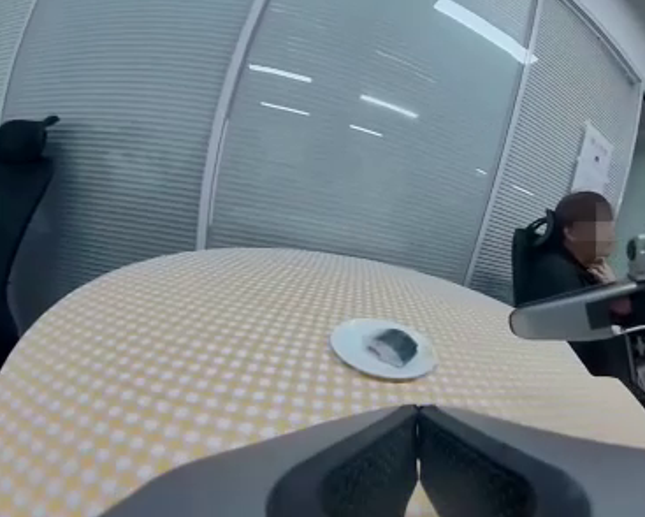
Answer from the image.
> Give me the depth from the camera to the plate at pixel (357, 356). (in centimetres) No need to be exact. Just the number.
32
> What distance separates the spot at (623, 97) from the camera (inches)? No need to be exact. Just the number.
33
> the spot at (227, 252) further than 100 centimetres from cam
No
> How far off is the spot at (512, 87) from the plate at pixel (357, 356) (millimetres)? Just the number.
1272
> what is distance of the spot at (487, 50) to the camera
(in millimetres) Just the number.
809
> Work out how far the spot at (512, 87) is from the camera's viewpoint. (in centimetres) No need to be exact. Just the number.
85
